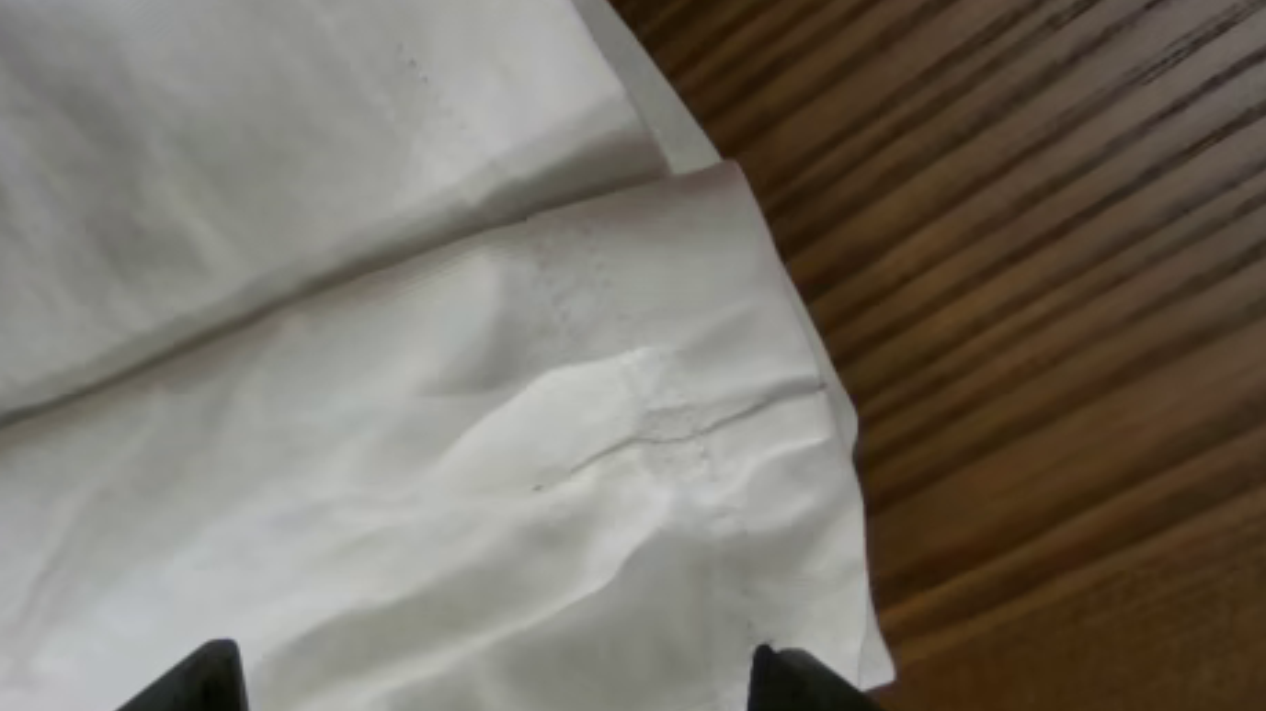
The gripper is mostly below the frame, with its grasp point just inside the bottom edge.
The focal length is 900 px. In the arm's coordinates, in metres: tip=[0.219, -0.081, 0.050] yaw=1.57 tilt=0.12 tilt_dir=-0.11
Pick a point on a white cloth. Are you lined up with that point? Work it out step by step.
White cloth: at (475, 480)
Spot straight below the gripper: (524, 405)
Error right in the picture ≈ -0.008 m
Error up in the picture ≈ -0.016 m
Picture right, in the arm's axes = (cos(yaw), sin(yaw)) = (cos(1.57), sin(1.57)) = (0.001, 1.000)
Picture up, in the arm's axes = (-sin(yaw), cos(yaw)) = (-1.000, 0.001)
Move = error right × picture right + error up × picture up = -0.008 × (0.001, 1.000) + (-0.016) × (-1.000, 0.001) = (0.016, -0.008) m
New position = tip + move = (0.219, -0.081) + (0.016, -0.008) = (0.235, -0.089) m
Length of the move = √(0.016² + (-0.008)²) = 0.018 m
Lined up (within 0.02 m)? 0.018 < 0.02, so yes
